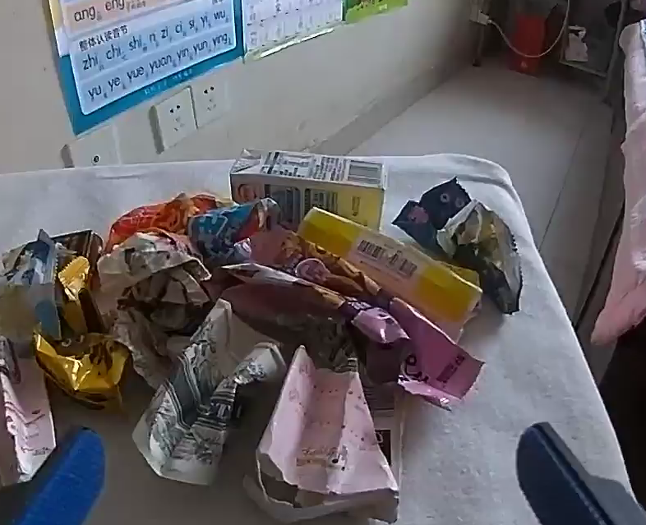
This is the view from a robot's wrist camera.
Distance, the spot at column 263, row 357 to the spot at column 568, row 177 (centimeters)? 140.4 cm
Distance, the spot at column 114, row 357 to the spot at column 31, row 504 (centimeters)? 19.0 cm
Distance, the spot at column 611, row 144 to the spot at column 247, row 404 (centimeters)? 171.0 cm
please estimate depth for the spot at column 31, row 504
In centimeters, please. Close to 7.2 cm.
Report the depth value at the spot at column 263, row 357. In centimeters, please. Its depth is about 23.7 cm.
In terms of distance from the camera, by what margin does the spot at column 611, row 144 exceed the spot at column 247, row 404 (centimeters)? 125.8 cm farther.
